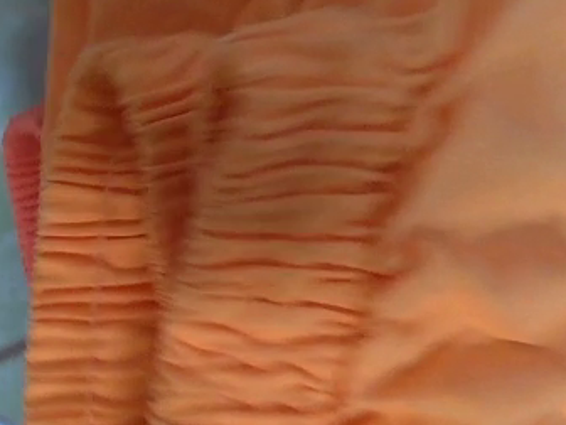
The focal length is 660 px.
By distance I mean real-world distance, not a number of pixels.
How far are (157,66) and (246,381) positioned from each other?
0.208 feet

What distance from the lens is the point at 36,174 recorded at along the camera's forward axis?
16.0 cm

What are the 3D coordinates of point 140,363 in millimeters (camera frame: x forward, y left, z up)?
(135, 30, -32)

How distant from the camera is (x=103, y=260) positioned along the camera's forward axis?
13.2 centimetres

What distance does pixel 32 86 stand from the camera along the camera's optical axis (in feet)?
0.64

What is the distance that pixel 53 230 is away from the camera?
0.13m

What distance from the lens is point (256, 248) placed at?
127mm

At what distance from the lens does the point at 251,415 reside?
129mm

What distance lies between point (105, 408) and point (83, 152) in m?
0.05

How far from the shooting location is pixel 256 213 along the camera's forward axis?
0.417 ft

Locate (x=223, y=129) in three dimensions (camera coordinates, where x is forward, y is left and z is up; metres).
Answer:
(0.126, 0.012, 0.016)

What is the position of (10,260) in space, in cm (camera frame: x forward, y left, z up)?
(19.7, 8.5, -1.5)

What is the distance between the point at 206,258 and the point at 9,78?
0.10 meters

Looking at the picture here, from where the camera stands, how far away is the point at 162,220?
12.8 centimetres

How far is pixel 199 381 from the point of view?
0.13 m

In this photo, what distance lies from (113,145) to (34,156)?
0.131 ft

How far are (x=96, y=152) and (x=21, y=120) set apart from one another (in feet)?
0.14
